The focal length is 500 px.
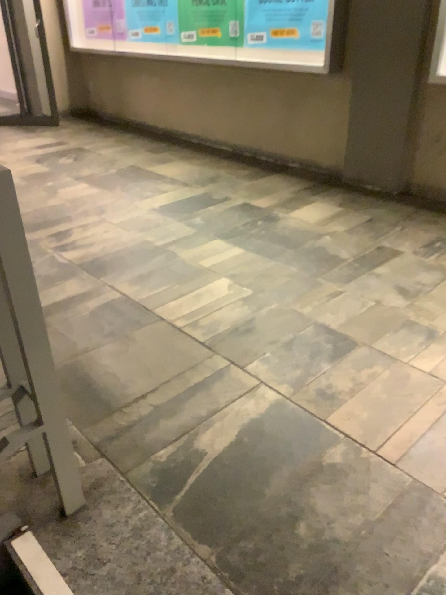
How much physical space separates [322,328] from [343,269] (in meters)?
0.55

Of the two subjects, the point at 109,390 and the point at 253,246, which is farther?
the point at 253,246

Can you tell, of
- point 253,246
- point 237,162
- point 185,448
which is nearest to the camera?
point 185,448

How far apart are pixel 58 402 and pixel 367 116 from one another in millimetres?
3064

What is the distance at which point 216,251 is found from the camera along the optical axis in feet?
8.82

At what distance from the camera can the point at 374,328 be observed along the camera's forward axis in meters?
2.02

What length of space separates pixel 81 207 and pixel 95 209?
12 cm

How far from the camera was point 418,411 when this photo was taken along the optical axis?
160 centimetres

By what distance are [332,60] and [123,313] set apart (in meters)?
2.54

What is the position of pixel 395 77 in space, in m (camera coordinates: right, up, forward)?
(1.12, 1.39, 3.22)

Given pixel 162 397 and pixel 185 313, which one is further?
pixel 185 313

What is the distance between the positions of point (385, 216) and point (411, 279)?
0.86 m

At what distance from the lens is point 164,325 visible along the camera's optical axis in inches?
81.9

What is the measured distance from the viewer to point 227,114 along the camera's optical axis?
15.0 ft

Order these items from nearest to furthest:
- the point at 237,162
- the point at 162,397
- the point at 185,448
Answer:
the point at 185,448, the point at 162,397, the point at 237,162

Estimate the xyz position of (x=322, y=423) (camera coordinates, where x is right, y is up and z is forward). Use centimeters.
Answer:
(32, -41, 157)

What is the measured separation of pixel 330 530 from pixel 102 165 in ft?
12.0

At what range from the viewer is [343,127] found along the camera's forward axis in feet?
12.2

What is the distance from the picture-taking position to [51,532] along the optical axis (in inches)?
49.4

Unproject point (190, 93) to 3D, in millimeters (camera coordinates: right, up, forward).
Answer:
(-306, 1921, 4836)

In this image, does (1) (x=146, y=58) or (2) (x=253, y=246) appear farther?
(1) (x=146, y=58)

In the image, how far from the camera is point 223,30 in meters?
4.28

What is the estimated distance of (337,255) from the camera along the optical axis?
103 inches
